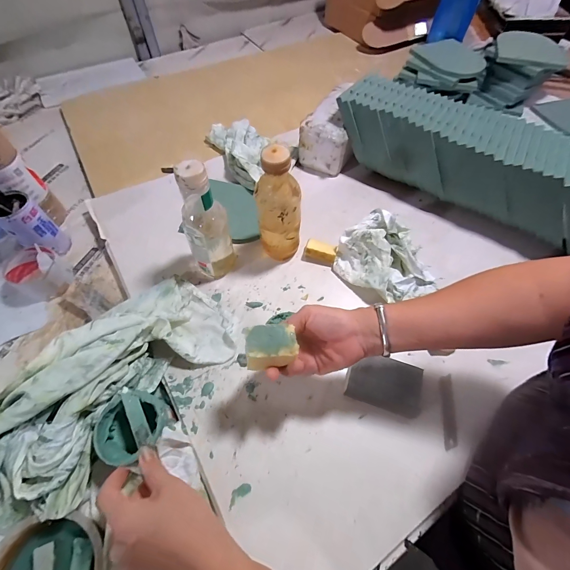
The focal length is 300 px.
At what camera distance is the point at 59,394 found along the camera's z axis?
0.359m

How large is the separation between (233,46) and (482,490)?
1439 mm

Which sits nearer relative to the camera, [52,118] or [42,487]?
[42,487]

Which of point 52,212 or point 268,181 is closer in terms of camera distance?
point 268,181

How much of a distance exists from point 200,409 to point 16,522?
0.751 feet

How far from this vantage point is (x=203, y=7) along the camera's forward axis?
41.48 inches

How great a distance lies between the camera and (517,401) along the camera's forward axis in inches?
14.18

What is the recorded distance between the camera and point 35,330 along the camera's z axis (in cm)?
50.8

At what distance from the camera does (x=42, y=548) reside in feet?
1.121

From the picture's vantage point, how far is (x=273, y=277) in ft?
1.796

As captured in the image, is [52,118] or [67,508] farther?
[52,118]

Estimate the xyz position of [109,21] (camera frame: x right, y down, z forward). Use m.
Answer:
(-0.558, -0.840, 0.956)

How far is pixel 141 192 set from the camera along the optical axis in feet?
2.084

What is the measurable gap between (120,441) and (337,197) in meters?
0.571

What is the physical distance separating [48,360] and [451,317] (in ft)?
1.612

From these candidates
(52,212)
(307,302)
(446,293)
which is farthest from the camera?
(52,212)

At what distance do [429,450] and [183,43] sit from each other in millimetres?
1412

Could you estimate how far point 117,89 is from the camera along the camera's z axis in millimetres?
901

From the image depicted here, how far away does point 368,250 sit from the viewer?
504 mm

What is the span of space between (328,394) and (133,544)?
266 mm

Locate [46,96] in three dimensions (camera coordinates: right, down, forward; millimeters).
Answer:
(-718, -567, 902)

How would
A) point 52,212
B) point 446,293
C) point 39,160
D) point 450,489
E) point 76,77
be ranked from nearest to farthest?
point 446,293
point 450,489
point 52,212
point 39,160
point 76,77

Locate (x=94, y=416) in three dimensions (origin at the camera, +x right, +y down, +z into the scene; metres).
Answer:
(-0.237, 0.163, 0.373)
